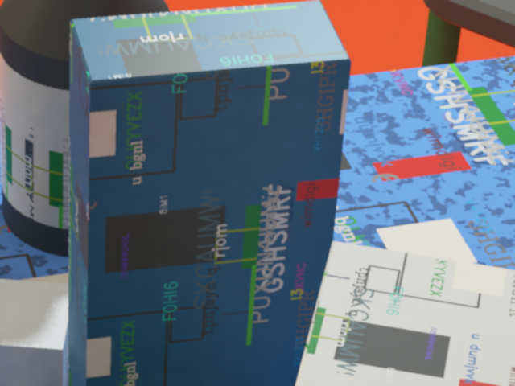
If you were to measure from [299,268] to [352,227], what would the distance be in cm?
18.0

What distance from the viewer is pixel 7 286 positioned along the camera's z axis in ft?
2.594

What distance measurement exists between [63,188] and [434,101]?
216mm

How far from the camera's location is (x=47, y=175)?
0.840 metres

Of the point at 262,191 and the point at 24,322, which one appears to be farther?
the point at 24,322

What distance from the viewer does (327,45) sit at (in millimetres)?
672

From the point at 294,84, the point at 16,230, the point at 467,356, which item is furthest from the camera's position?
the point at 16,230

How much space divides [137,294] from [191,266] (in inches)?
0.83

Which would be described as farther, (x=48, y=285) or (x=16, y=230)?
(x=16, y=230)

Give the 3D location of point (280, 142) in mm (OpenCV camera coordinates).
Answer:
(8, -17, 679)

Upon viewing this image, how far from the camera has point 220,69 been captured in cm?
65.6

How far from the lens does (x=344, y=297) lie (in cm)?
57.7

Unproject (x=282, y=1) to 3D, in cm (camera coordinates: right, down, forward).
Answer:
(3.1, -23.2, 247.9)

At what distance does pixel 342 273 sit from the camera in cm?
58.6

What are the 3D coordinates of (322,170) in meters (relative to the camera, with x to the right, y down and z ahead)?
(0.022, -0.008, 0.690)

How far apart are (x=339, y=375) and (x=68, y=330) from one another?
22.3 centimetres

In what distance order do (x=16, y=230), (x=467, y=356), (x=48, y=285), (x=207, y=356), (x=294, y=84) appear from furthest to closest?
(x=16, y=230)
(x=48, y=285)
(x=207, y=356)
(x=294, y=84)
(x=467, y=356)

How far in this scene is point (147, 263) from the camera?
69.6 centimetres

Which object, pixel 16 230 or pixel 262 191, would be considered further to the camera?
pixel 16 230

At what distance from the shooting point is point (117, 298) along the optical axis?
2.304 feet

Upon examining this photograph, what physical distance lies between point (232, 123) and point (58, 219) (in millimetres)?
200

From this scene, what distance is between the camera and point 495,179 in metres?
0.927

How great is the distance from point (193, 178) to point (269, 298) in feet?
0.208
